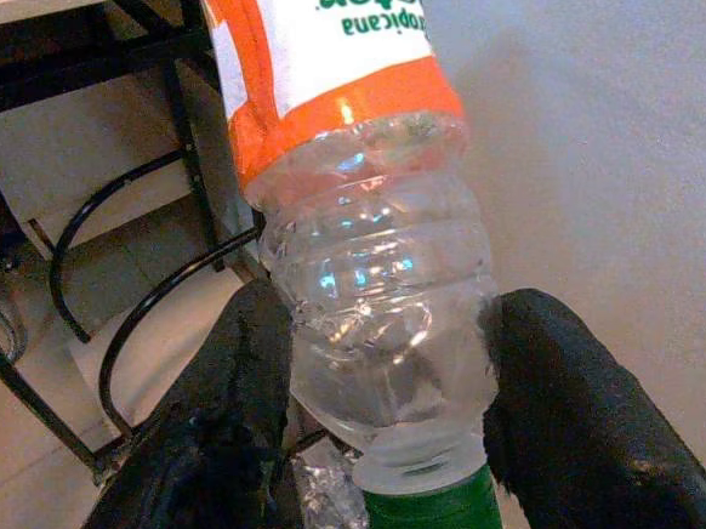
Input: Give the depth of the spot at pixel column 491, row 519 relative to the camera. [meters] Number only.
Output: 0.095
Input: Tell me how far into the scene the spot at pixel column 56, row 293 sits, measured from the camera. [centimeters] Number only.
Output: 79.6
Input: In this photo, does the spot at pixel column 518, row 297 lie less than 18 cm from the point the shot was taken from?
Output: Yes.
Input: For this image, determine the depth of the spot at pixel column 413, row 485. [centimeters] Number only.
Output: 9.2
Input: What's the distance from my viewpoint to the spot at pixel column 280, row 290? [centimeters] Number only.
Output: 9.7
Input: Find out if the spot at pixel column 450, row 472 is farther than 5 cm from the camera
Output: Yes.
